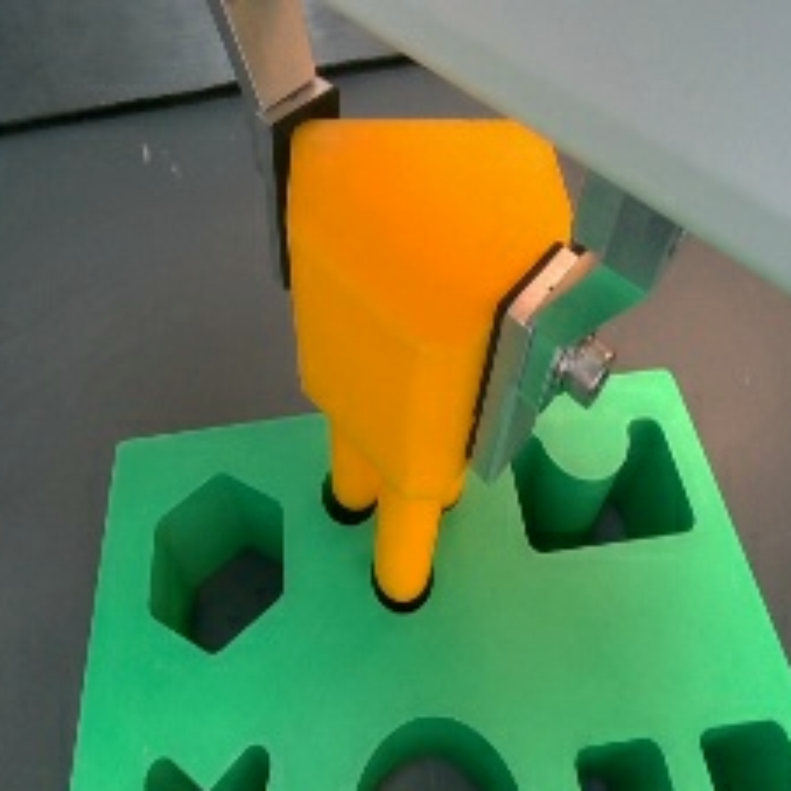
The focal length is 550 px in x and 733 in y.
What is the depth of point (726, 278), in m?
0.311
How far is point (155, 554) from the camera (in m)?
0.201
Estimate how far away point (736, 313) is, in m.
0.300
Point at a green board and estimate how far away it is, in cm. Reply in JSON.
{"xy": [554, 663], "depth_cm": 17.7}
